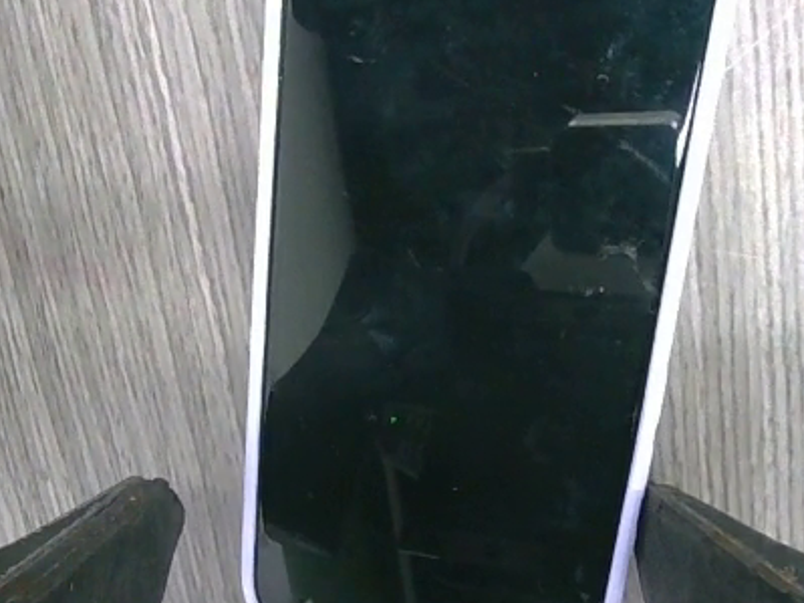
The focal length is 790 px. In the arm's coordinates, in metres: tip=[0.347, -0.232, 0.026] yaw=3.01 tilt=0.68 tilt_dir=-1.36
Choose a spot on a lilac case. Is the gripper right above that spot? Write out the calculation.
Lilac case: at (482, 279)
Spot straight below the gripper: (407, 494)
Offset right in the image ≈ 0.013 m
Offset up in the image ≈ 0.042 m
Image right, in the arm's axes = (cos(yaw), sin(yaw)) = (cos(3.01), sin(3.01)) = (-0.991, 0.131)
Image up, in the arm's axes = (-sin(yaw), cos(yaw)) = (-0.131, -0.991)
Move = offset right × image right + offset up × image up = 0.013 × (-0.991, 0.131) + 0.042 × (-0.131, -0.991) = (-0.018, -0.040) m
Goal = tip + move = (0.347, -0.232) + (-0.018, -0.040) = (0.329, -0.272) m
Distance to move = √((-0.018)² + (-0.040)²) = 0.044 m
Lined up (within 0.02 m)? 0.044 ≥ 0.02, so no
